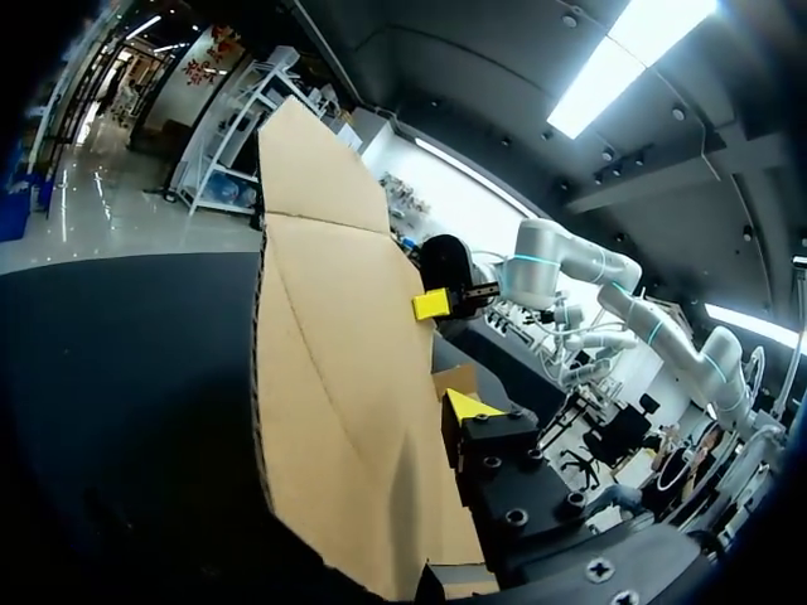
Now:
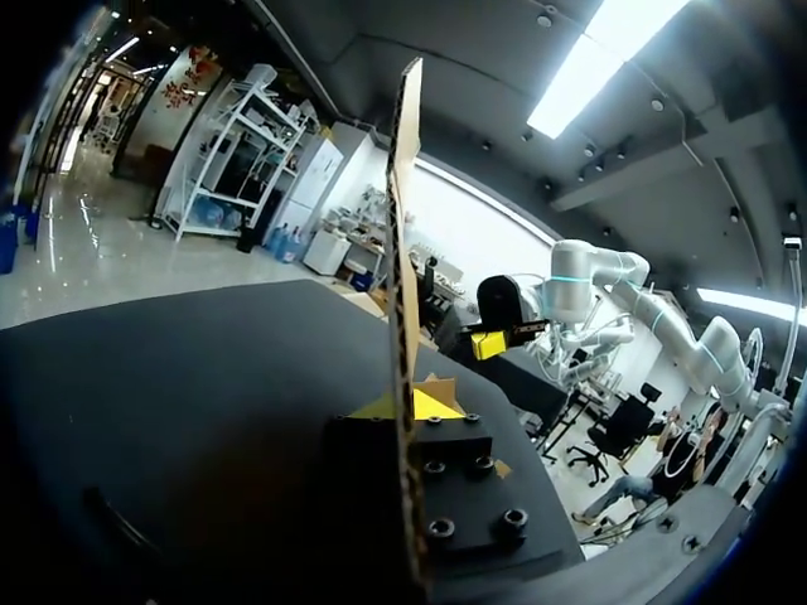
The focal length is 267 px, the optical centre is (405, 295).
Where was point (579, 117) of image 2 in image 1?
[600, 120]
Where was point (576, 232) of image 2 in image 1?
[589, 234]
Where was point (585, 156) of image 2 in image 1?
[603, 160]
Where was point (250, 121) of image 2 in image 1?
[270, 101]
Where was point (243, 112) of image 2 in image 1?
[264, 92]
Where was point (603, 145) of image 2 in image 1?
[622, 150]
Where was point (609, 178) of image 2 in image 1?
[626, 184]
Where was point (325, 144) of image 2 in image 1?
[345, 128]
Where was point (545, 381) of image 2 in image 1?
[545, 379]
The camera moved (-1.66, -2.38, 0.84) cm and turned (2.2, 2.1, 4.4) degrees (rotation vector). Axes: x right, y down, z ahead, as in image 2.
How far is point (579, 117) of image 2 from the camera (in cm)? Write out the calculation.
Same point in image 1: (600, 120)
Lens distortion: too large to triangulate
Depth by eye ≈ 205.1 cm
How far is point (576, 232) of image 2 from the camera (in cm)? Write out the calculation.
Same point in image 1: (589, 234)
Lens distortion: too large to triangulate
Depth by eye ≈ 419.6 cm
